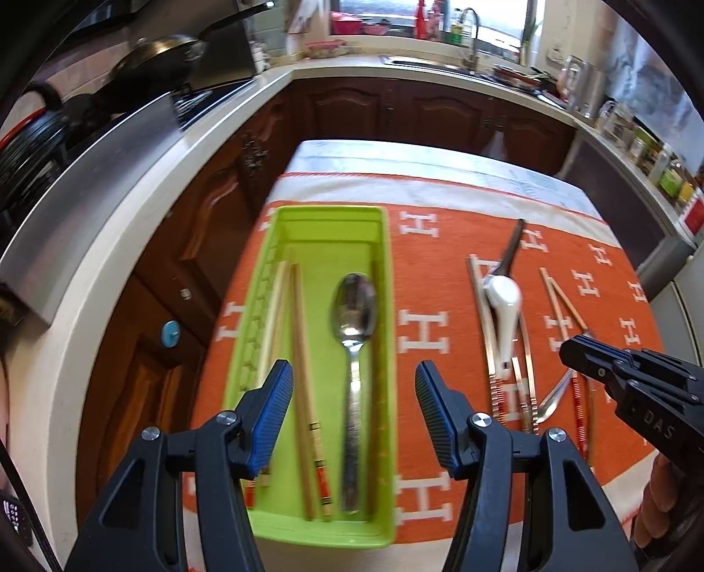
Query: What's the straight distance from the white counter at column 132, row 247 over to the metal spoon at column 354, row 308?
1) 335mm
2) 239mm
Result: 2
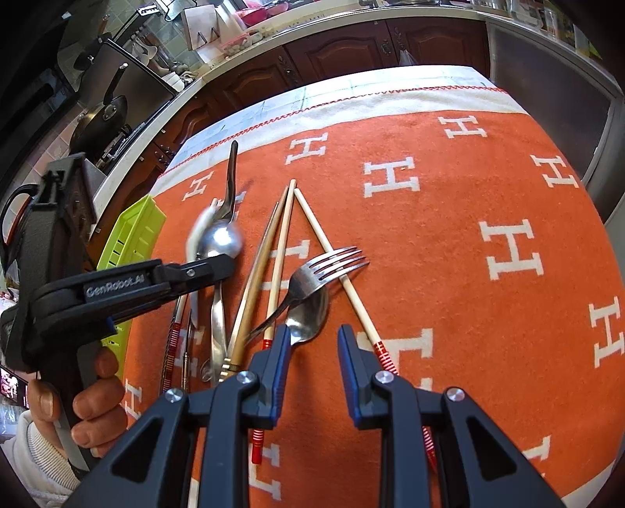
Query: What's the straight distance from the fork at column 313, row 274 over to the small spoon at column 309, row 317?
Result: 27mm
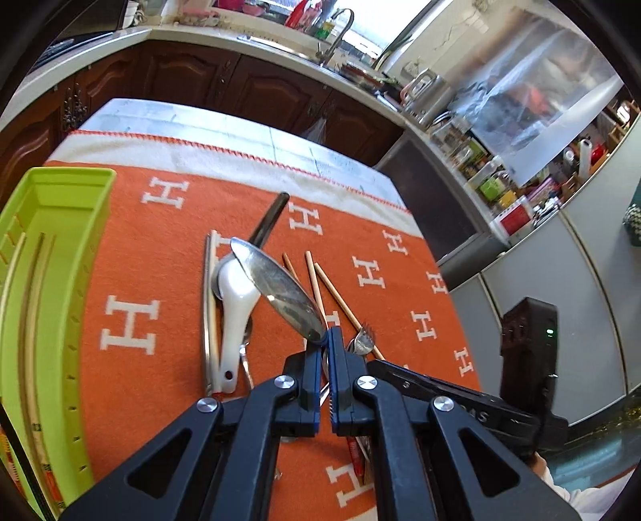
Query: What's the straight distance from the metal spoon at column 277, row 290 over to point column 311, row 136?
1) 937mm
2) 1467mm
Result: 1
